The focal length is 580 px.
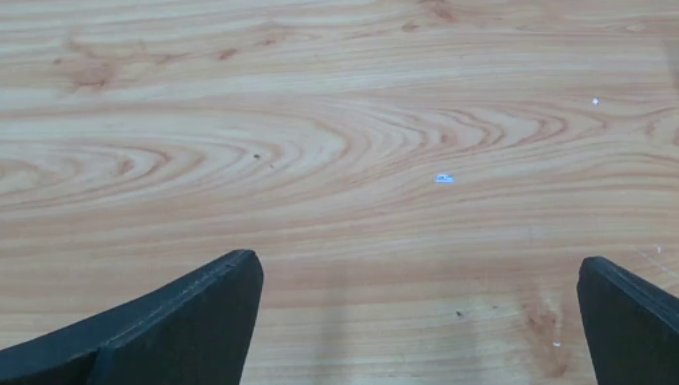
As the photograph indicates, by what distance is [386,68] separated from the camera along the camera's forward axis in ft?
0.940

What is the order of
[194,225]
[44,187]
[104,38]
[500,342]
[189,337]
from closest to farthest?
1. [189,337]
2. [500,342]
3. [194,225]
4. [44,187]
5. [104,38]

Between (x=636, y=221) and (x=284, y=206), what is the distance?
0.149 m

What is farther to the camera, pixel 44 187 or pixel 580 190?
pixel 44 187

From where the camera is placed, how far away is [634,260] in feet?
0.710

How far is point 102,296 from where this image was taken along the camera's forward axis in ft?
0.812

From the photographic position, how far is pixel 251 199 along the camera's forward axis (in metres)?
0.260

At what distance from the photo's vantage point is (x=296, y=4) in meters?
0.320

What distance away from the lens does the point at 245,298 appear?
0.151m

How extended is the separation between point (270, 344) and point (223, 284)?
98mm

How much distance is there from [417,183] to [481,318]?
6.6cm

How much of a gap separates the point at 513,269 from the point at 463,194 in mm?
40

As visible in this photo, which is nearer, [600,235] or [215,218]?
[600,235]

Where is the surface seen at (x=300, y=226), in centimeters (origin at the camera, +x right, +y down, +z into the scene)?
(-1.6, 1.4, 24.9)

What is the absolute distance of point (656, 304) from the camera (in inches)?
3.88

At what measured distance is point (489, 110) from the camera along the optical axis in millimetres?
265

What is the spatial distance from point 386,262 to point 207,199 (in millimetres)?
86

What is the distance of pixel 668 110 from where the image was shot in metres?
0.249

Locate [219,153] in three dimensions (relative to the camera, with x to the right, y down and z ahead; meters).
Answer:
(-0.054, -0.018, 0.276)

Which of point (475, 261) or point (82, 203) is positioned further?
point (82, 203)

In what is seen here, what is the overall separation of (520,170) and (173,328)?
178 mm

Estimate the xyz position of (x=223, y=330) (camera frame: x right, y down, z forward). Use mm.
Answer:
(-26, 31, 135)

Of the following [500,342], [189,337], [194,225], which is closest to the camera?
[189,337]
